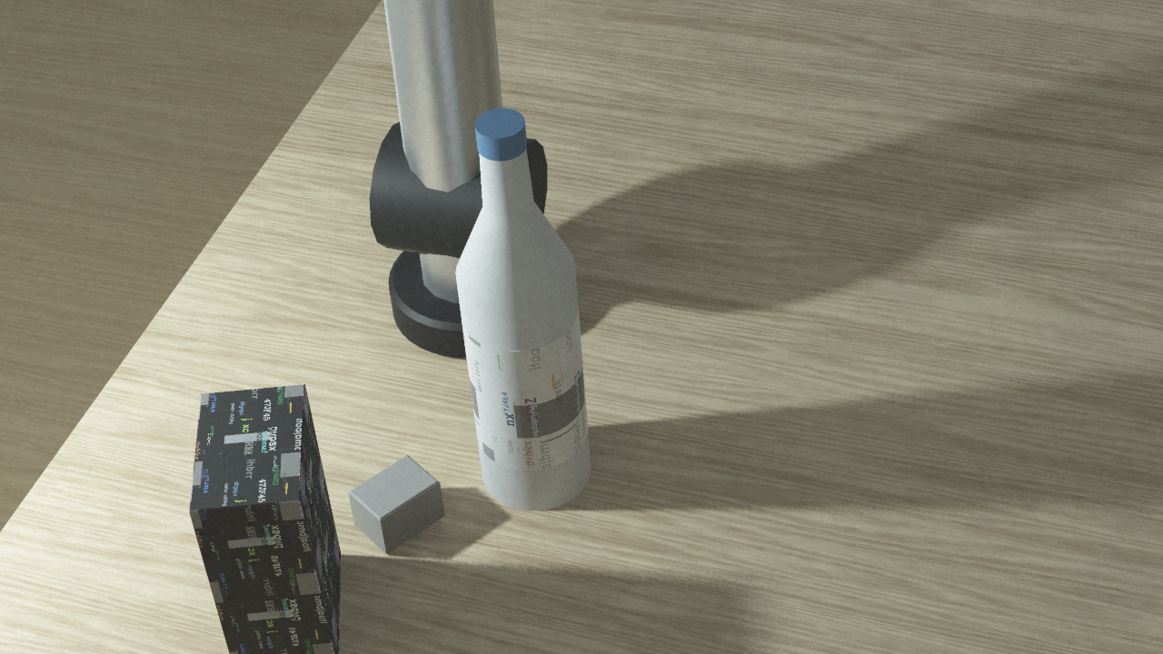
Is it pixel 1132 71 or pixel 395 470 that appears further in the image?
pixel 1132 71

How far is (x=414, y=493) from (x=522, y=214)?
0.226 m

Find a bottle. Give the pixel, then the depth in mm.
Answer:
(521,332), 1239 mm

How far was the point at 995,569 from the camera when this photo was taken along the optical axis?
1.289 meters

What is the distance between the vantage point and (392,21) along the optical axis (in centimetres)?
131.6

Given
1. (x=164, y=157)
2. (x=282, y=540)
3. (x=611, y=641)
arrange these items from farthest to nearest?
(x=164, y=157)
(x=611, y=641)
(x=282, y=540)

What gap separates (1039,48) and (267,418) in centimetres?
83.7

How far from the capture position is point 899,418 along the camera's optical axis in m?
1.396

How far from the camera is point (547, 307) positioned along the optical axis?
123.2 centimetres

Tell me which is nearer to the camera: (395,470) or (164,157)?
(395,470)

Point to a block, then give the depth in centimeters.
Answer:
(396, 504), 131.3 centimeters

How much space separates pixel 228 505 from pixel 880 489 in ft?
1.492

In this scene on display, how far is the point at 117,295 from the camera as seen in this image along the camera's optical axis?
100.67 inches

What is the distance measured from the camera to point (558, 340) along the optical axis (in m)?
1.256

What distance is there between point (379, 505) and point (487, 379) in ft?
0.389

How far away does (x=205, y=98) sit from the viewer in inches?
113.05

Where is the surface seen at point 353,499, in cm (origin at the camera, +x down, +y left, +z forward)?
(11.5, 15.3, 132.4)

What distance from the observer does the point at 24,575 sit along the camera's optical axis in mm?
1334

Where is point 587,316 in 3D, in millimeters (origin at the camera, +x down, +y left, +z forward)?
(-8, -4, 1493)
